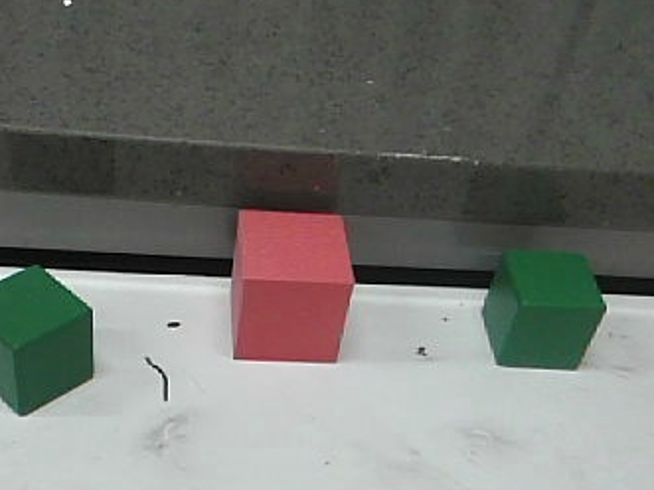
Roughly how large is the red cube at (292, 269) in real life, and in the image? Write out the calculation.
Actual size ≈ 8.3 cm
Edge pixels: (288, 361), (296, 213)
Apparent size = √((296 − 288)² + (361 − 213)²) = 148 px
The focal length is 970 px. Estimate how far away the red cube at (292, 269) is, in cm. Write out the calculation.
Depth = focal length × actual size ÷ apparent size = 970 × 8.3 ÷ 148 = 54.4 cm
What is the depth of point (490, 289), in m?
0.577
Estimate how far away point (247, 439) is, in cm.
50.5
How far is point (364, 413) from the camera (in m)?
0.526
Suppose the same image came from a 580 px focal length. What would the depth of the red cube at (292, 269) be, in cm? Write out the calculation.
Depth = focal length × actual size ÷ apparent size = 580 × 8.3 ÷ 148 = 32.5 cm
